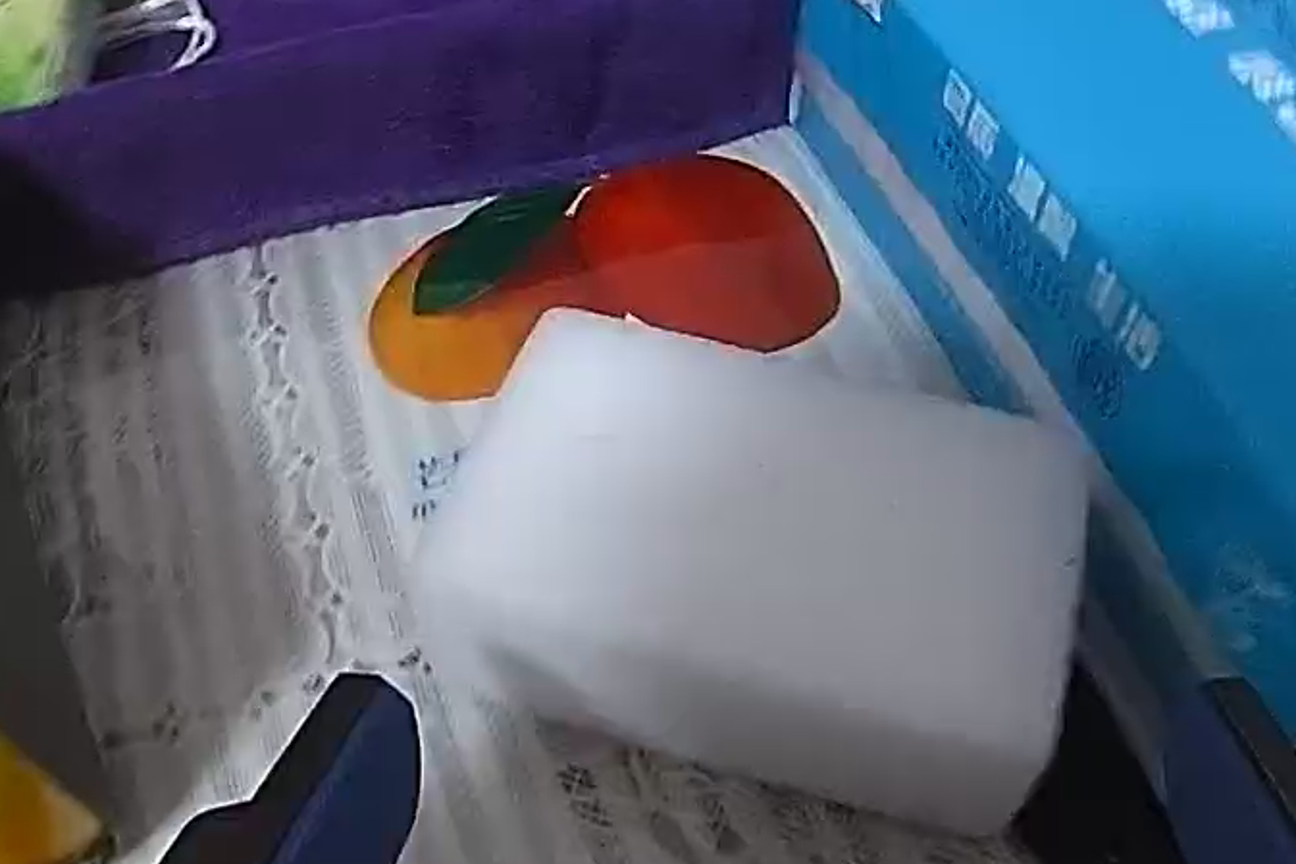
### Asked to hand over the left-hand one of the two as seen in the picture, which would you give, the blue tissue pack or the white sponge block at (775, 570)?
The white sponge block.

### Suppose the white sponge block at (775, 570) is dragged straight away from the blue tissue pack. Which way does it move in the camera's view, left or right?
Left.

